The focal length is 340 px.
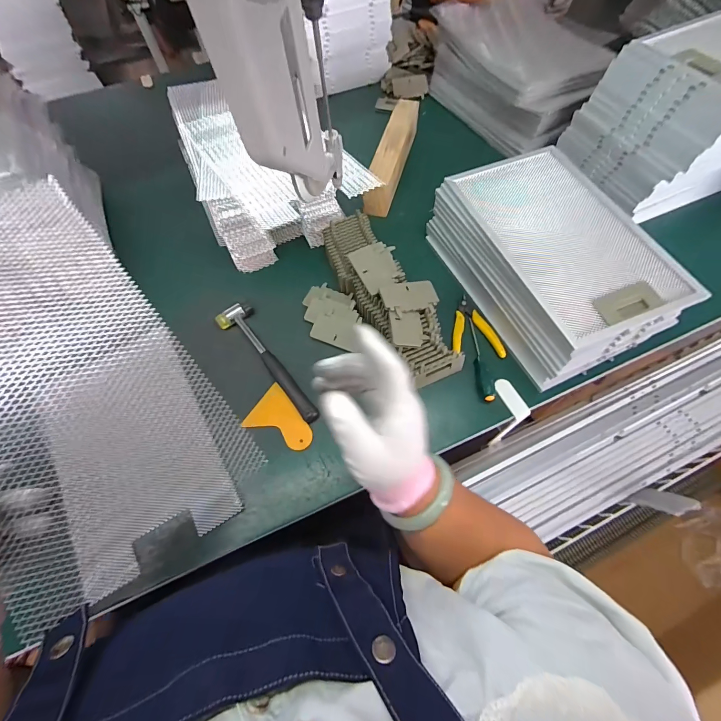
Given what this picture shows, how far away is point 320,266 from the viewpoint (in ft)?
2.037

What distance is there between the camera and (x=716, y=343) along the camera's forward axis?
2.207 ft

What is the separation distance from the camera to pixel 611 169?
59.9cm

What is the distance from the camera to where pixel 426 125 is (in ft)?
2.624

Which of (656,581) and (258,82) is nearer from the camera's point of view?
(258,82)

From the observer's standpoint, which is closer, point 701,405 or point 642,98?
point 642,98

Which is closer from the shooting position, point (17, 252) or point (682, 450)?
point (17, 252)

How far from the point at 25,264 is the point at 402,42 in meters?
0.932

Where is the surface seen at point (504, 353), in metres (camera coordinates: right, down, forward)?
(0.218, -0.011, 0.523)

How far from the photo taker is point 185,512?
0.441m

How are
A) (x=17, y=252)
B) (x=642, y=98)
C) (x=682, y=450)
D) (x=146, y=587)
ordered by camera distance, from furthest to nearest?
(x=682, y=450) → (x=642, y=98) → (x=146, y=587) → (x=17, y=252)

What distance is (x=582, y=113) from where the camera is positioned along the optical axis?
0.606 meters

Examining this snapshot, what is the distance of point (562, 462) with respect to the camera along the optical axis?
0.603 metres

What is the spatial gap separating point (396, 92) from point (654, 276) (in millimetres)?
727

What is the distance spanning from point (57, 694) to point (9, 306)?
0.366 metres

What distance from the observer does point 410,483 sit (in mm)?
272

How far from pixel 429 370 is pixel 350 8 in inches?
31.88

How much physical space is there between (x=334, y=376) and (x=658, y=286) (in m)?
0.454

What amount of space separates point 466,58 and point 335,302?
2.039ft

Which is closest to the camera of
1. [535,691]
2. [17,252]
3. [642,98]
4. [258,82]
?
[258,82]

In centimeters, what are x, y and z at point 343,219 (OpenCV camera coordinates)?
(-3.0, -25.1, 61.1)

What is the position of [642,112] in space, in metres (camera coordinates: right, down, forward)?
(0.435, -0.382, 0.532)

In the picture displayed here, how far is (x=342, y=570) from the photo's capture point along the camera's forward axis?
28.4cm
